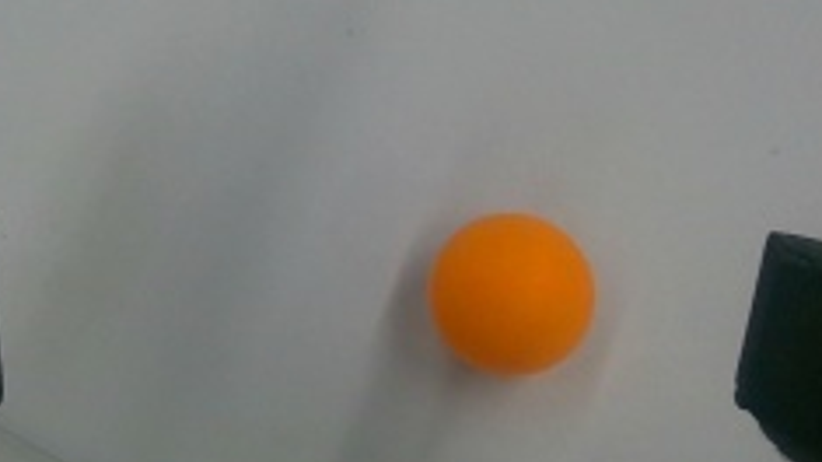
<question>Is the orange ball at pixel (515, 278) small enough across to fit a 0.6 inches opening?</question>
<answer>no</answer>
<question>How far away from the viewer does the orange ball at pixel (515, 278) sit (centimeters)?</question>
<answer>Maybe 17.9 centimeters.</answer>
